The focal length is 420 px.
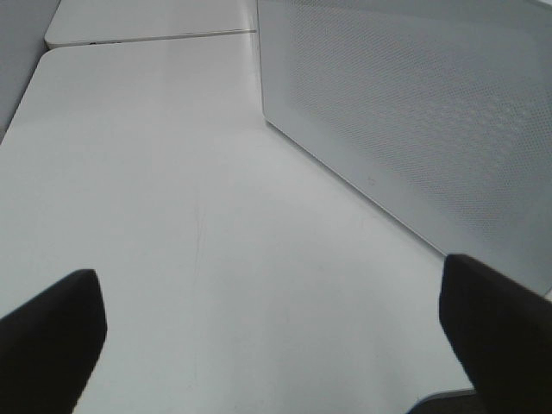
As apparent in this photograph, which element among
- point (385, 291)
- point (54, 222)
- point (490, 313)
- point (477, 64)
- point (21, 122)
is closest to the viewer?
point (490, 313)

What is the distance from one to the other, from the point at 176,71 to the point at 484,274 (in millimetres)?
589

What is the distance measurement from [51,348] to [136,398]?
0.28 m

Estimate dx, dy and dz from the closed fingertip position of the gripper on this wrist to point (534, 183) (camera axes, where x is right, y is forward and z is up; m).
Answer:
(0.170, 0.160, 0.035)

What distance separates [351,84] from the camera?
1.213ft

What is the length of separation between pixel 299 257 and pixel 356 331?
0.09 metres

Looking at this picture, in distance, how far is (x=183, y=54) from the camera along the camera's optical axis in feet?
2.13

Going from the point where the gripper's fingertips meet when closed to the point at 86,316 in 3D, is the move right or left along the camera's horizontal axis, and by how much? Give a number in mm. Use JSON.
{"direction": "left", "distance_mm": 48}

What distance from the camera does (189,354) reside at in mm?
360

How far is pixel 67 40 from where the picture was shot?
0.69 m

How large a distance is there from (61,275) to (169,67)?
0.34m

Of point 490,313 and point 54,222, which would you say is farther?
point 54,222

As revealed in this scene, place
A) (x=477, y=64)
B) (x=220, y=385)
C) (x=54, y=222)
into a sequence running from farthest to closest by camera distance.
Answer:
(x=54, y=222) → (x=220, y=385) → (x=477, y=64)

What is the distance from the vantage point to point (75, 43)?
684 millimetres

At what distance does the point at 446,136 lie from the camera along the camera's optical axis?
31.8cm

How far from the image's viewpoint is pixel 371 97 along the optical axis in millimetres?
359

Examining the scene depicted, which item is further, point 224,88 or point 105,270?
point 224,88

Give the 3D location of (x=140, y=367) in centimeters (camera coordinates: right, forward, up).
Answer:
(-11.1, 35.6, -14.9)

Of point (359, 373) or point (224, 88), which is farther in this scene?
point (224, 88)

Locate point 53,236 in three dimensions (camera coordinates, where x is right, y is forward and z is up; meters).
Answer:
(-0.228, 0.444, -0.050)

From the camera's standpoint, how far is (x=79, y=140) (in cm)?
53.8

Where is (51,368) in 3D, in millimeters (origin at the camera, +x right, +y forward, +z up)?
(-49, 95, -40)

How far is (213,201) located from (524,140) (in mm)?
301

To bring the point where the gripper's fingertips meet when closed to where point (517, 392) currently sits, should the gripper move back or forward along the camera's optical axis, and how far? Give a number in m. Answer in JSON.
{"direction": "back", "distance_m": 0.031}

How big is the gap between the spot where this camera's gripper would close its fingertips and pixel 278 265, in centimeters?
29.4

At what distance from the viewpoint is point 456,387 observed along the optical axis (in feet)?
1.10

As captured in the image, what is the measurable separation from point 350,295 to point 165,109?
34.6 cm
